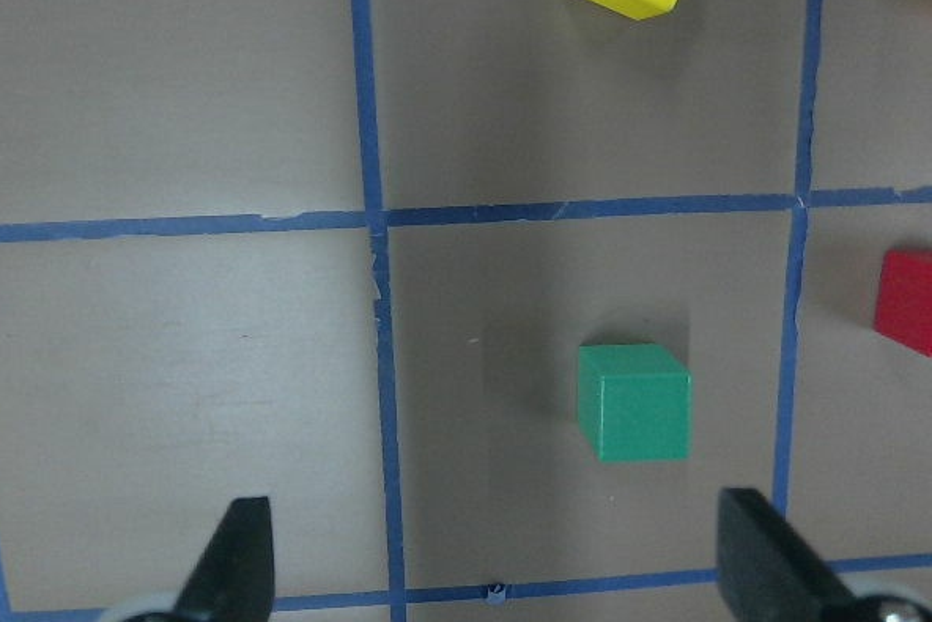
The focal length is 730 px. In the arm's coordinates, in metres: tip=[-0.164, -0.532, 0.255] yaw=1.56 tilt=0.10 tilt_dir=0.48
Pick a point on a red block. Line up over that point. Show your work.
Red block: pixel (906, 282)
Going straight down, the gripper lands at: (433, 262)
Offset right in the image: about 0.266 m
Offset up in the image: about -0.014 m
Image right, in the arm's axes = (cos(yaw), sin(yaw)) = (cos(1.56), sin(1.56)) = (0.011, 1.000)
Image up, in the arm's axes = (-sin(yaw), cos(yaw)) = (-1.000, 0.011)
Move = offset right * image right + offset up * image up = 0.266 * (0.011, 1.000) + (-0.014) * (-1.000, 0.011) = (0.017, 0.266) m
Goal = tip + move = (-0.164, -0.532) + (0.017, 0.266) = (-0.147, -0.266) m
Length of the move = sqrt(0.017^2 + 0.266^2) = 0.267 m
Lined up already (within 0.02 m)? 0.267 >= 0.02, so no
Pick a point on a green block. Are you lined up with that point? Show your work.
Green block: pixel (633, 385)
Going straight down, the gripper lands at: (433, 262)
Offset right in the image: about 0.102 m
Offset up in the image: about -0.058 m
Image right, in the arm's axes = (cos(yaw), sin(yaw)) = (cos(1.56), sin(1.56)) = (0.011, 1.000)
Image up, in the arm's axes = (-sin(yaw), cos(yaw)) = (-1.000, 0.011)
Move = offset right * image right + offset up * image up = 0.102 * (0.011, 1.000) + (-0.058) * (-1.000, 0.011) = (0.059, 0.101) m
Goal = tip + move = (-0.164, -0.532) + (0.059, 0.101) = (-0.105, -0.431) m
Length of the move = sqrt(0.059^2 + 0.101^2) = 0.117 m
Lined up (within 0.02 m)? 0.117 >= 0.02, so no
